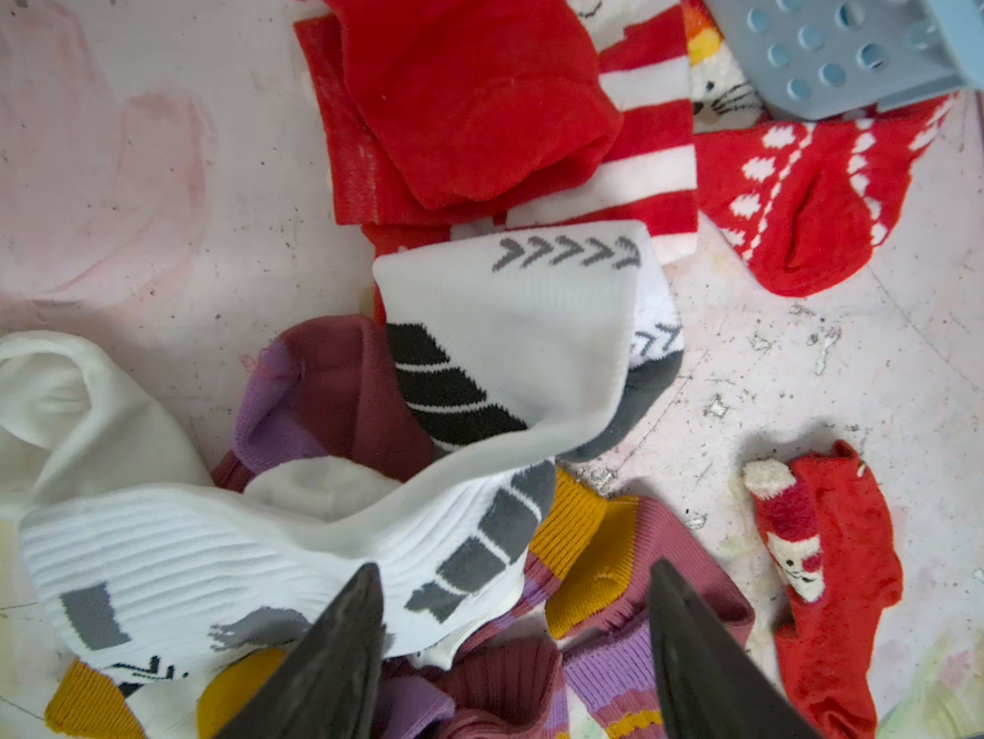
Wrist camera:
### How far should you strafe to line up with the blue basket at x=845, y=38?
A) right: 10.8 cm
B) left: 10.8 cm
A)

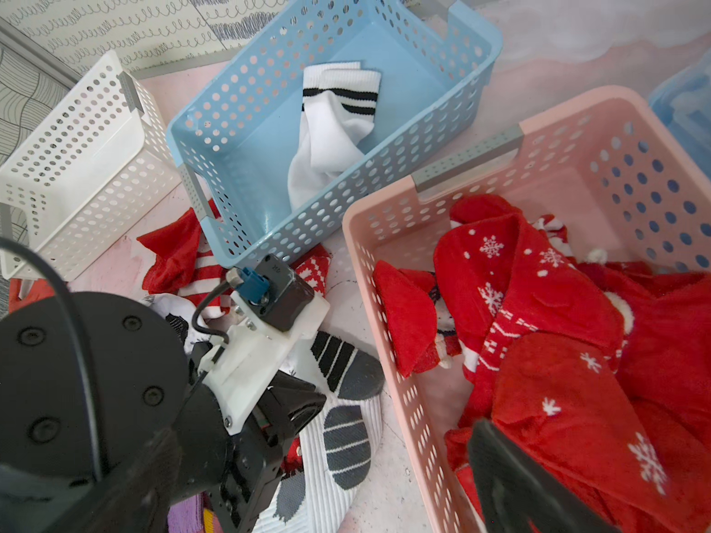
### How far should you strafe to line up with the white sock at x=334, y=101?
Right: 1.1 cm

